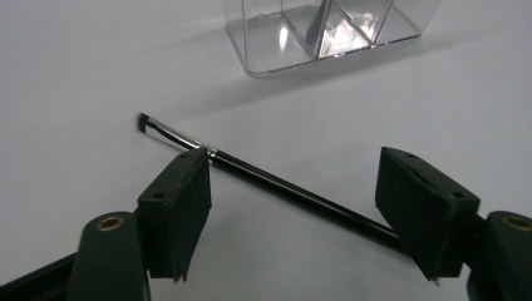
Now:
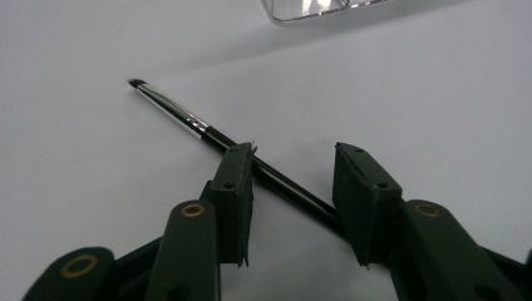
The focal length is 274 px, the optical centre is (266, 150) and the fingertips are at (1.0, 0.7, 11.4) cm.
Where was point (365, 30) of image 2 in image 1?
[335, 81]
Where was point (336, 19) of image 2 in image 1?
[307, 71]
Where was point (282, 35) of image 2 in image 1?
[257, 87]
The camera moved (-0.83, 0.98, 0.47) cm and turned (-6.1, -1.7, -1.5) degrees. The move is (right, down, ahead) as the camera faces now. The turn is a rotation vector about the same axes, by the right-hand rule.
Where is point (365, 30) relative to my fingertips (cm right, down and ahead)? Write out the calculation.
In image 1: (335, 81)
Lens distortion: small
With the camera's turn undone = (335, 81) rotated by (6.1, 1.7, 1.5) degrees = (348, 50)
Disparity in y = 50 − 30 = 20 px
Pixels from centre = 50 − 150 = -100 px
Depth = (focal length × move down − pixels from centre × move ahead) ÷ disparity = (274 × 0.98 − (-100) × 0.47) ÷ 20 = (268.52 − (-47)) ÷ 20 = 315.52 ÷ 20 = 15.8 cm
Right of the camera = (x − centre x) × depth ÷ focal length = (365 − 266) × 15.8 ÷ 274 = 5.7 cm
Down from the camera = (y − centre y) × depth ÷ focal length = (30 − 150) × 15.8 ÷ 274 = -6.9 cm
Offset = (right, down, depth) − fingertips = (5.7, -6.9, 15.8) − (1.0, 0.7, 11.4) = (4.7, -7.6, 4.4) cm
Between the fingers? no
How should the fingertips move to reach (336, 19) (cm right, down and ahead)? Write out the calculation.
In image 1: (307, 71)
Lens distortion: small
With the camera's turn undone = (307, 71) rotated by (6.1, 1.7, 1.5) degrees = (320, 39)
Disparity in y = 39 − 19 = 20 px
Pixels from centre = 39 − 150 = -111 px
Depth = (focal length × move down − pixels from centre × move ahead) ÷ disparity = (274 × 0.98 − (-111) × 0.47) ÷ 20 = (268.52 − (-52.17)) ÷ 20 = 320.69 ÷ 20 = 16.0 cm
Right of the camera = (x − centre x) × depth ÷ focal length = (336 − 266) × 16.0 ÷ 274 = 4.1 cm
Down from the camera = (y − centre y) × depth ÷ focal length = (19 − 150) × 16.0 ÷ 274 = -7.6 cm
Offset = (right, down, depth) − fingertips = (4.1, -7.6, 16.0) − (1.0, 0.7, 11.4) = (3.1, -8.3, 4.6) cm
Between the fingers? no
